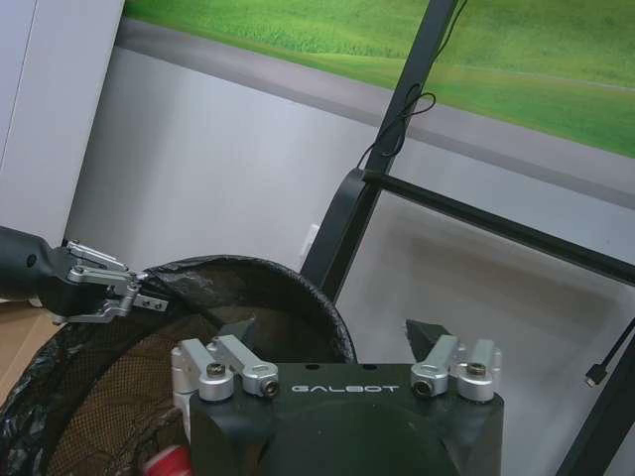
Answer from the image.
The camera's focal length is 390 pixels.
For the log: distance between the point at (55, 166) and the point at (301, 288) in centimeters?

77.1

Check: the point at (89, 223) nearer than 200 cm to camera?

yes

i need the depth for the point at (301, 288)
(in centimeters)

30.3

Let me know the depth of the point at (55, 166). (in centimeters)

81.8

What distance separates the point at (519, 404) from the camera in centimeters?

77.7

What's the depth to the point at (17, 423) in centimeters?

27.0

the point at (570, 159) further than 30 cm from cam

yes

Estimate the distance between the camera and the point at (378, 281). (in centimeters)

87.4

